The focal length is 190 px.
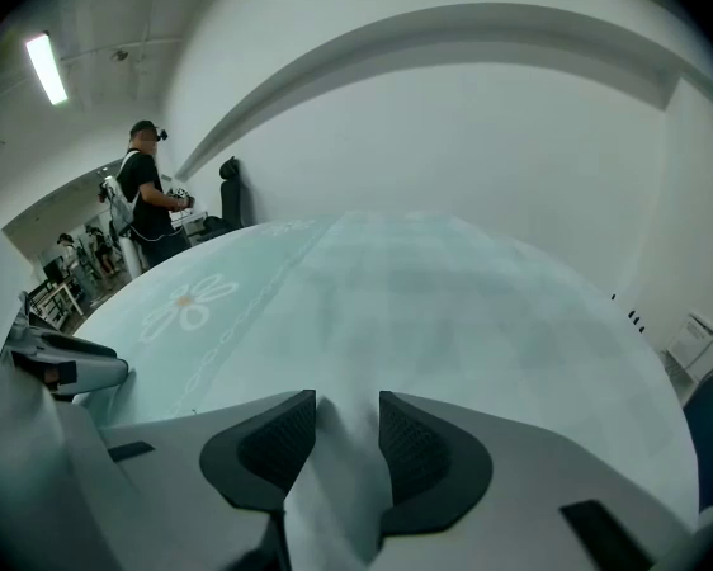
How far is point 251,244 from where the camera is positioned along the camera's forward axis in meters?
0.379

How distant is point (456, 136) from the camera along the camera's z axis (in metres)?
0.623

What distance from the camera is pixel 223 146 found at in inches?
56.21

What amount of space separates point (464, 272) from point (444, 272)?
24 mm

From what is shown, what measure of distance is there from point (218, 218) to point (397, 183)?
1537 mm

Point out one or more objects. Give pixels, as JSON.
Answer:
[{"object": "person", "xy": [147, 194]}]

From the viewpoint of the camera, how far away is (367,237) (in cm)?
30.9

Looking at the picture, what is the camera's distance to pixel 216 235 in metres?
1.332

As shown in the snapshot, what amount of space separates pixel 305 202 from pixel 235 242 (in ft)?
3.039

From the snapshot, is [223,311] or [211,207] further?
[211,207]

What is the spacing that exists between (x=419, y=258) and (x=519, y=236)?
0.775m

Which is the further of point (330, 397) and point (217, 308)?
point (217, 308)

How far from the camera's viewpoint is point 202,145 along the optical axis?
1.463 m

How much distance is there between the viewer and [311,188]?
114.2 centimetres

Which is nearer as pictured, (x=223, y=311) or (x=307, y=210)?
(x=223, y=311)

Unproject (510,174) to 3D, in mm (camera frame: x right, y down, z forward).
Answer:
(599, -443, 579)

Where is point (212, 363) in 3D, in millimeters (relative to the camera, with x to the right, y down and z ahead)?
(-118, 62, 127)

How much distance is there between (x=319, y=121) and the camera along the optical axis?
34.99 inches
